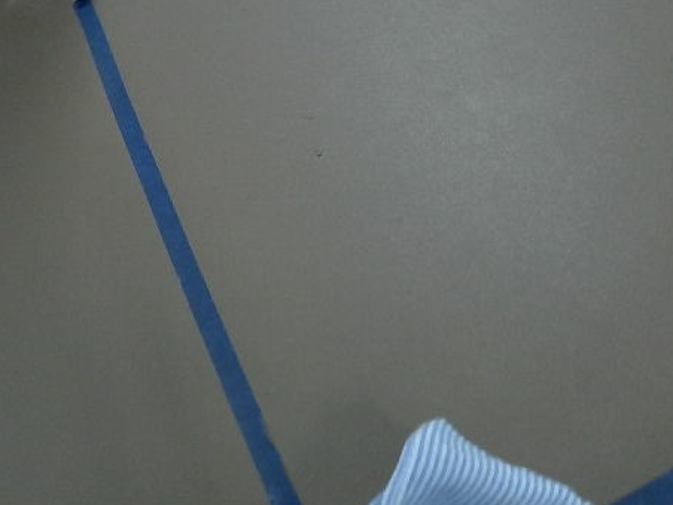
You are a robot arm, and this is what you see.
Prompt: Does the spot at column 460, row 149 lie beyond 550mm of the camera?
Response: no

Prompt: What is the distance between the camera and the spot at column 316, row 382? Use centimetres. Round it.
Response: approx. 27cm

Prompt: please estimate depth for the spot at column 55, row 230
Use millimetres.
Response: approx. 325mm

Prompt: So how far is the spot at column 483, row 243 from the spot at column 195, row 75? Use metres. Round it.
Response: approx. 0.17m

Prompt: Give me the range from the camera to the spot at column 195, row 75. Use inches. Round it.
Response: approx. 14in

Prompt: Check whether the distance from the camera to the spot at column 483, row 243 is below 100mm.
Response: no

